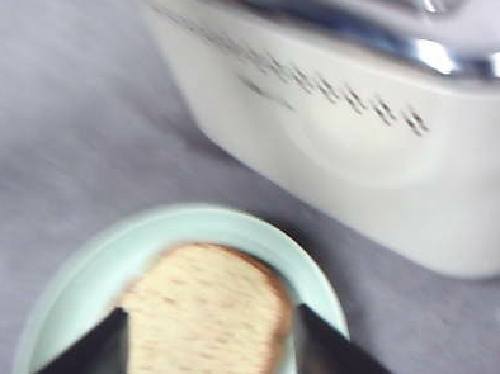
> What is the remaining forward travel for the fingers to reach the toaster?
10.9 cm in the pointing direction.
> do i go right to grab the toaster? Yes or no?
yes
> up/down in my cam frame to face the toaster
Up in the wrist-cam view.
> How far do the arm's fingertips sit from the bread?
22.7 cm, roughly.
